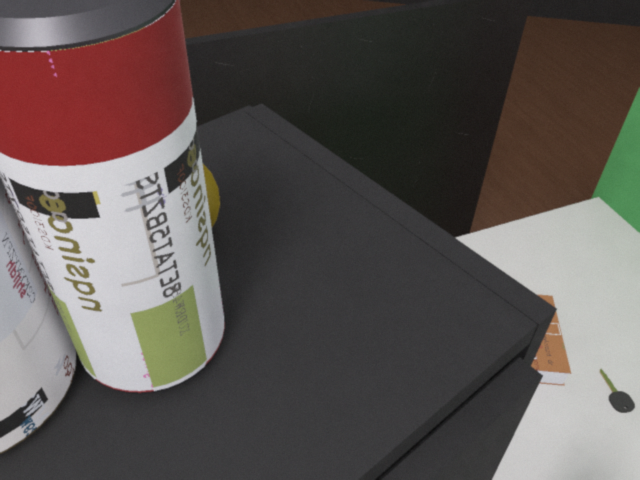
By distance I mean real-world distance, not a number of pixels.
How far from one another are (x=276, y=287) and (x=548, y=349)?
0.597m

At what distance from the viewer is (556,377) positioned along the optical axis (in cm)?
73.7

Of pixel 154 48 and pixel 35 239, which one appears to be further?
pixel 35 239

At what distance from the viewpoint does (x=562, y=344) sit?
0.756m

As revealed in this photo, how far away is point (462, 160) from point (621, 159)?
1.242ft

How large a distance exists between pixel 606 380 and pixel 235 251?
646 millimetres

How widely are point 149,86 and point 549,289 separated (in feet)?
2.674

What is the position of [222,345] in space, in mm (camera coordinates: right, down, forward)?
(-37, 40, 227)

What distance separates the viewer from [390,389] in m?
0.215

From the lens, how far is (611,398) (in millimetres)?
730

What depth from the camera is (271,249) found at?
264 mm

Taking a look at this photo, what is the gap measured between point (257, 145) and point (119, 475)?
0.182 metres

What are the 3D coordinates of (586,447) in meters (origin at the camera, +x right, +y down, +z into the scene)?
(0.302, 0.235, 0.687)

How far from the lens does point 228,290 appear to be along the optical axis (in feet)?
0.809

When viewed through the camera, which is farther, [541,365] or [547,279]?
[547,279]

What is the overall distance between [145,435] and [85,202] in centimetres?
9.1

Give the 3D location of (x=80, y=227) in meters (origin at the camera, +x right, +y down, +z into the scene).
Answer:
(-0.061, -0.003, 0.153)

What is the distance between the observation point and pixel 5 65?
0.402ft

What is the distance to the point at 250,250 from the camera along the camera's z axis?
0.264m

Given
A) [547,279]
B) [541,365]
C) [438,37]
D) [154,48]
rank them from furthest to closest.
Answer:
1. [438,37]
2. [547,279]
3. [541,365]
4. [154,48]

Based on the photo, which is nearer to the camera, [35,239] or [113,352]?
[35,239]

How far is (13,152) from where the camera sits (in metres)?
0.140

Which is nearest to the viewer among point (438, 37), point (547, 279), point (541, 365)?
point (541, 365)
